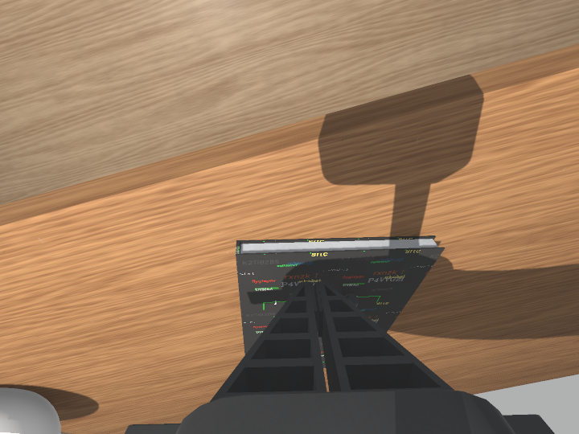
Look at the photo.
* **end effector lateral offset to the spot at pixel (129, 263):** 4 inches left
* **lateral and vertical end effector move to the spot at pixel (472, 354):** 9 inches right and 8 inches down
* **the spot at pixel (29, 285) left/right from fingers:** 7 inches left
